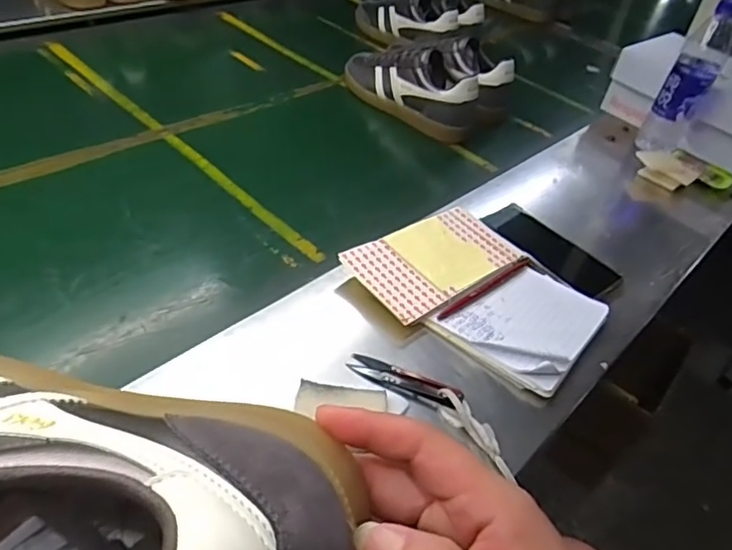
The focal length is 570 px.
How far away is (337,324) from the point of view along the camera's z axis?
1.799ft

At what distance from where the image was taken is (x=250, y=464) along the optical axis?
169 mm

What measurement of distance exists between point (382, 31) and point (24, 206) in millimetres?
784

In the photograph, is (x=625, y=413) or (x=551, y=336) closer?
(x=551, y=336)

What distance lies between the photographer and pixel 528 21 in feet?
4.84

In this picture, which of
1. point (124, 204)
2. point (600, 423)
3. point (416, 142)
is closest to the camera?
point (124, 204)

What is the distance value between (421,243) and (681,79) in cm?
51.2

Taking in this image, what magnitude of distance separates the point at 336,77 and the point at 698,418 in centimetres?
101.2

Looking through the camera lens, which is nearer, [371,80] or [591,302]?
[591,302]

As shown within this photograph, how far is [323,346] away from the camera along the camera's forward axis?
52.4 centimetres

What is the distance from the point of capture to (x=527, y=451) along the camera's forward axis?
0.46m

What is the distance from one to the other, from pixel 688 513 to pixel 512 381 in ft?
3.11

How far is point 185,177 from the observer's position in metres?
0.73

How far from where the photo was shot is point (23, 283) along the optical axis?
1.834ft

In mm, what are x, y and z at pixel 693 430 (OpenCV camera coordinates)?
(682, 323, 1188)

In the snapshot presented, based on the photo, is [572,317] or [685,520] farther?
[685,520]

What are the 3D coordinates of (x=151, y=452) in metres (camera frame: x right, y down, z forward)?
(-0.062, 0.052, 0.166)

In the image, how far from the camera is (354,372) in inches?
19.77

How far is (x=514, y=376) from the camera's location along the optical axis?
51.3 cm

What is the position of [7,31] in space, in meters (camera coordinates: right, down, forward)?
(-0.601, -0.407, 0.954)

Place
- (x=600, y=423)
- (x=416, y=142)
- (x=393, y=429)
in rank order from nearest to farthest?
(x=393, y=429) → (x=416, y=142) → (x=600, y=423)

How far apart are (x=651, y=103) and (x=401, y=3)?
0.52 m
